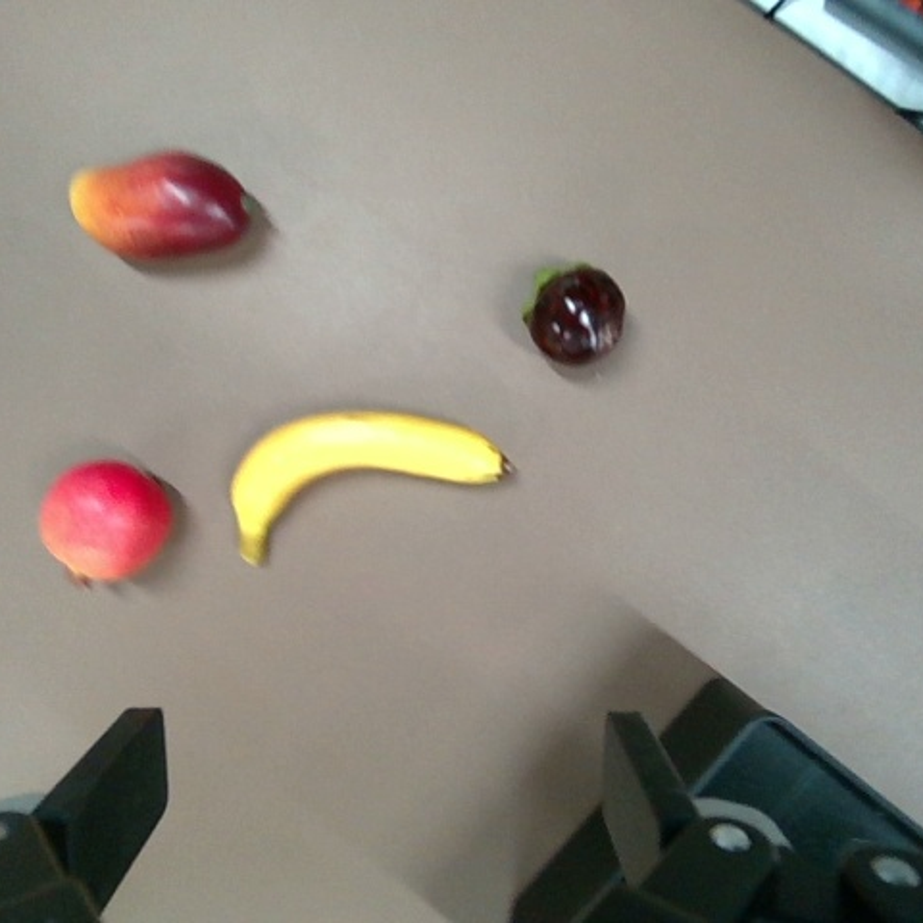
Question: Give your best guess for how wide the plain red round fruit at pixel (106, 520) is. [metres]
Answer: My estimate is 0.081 metres.

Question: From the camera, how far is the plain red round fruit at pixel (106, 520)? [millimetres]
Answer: Around 471 millimetres.

